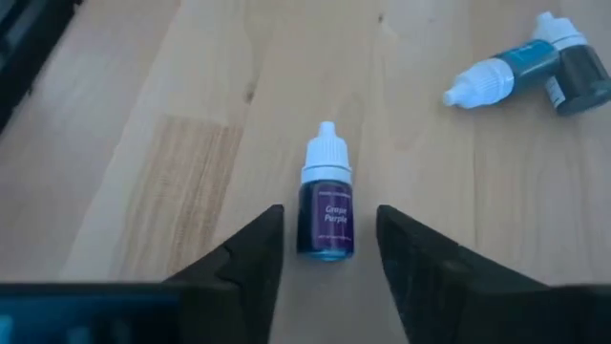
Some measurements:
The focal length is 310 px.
Prompt: Looking at the picture, what's the actual width of the small dark food coloring bottle @ column 326, row 221?
Response: Looks like 0.017 m.

Prompt: If I'm looking through this camera, how far away is the small dark food coloring bottle @ column 326, row 221?
Response: About 0.097 m from the camera.

Prompt: I need the length of the small dark food coloring bottle @ column 326, row 221.
Response: Approximately 0.050 m.

